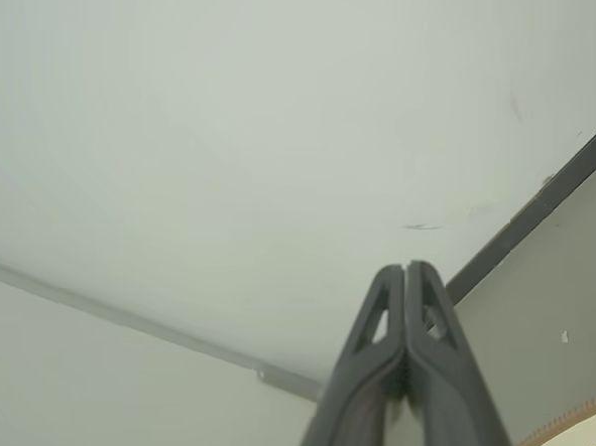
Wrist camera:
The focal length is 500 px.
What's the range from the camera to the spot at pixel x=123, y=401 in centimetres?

About 90.2cm.

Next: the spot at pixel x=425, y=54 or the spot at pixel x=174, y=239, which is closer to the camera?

The spot at pixel x=425, y=54.

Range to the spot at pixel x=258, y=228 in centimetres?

About 86.1cm.

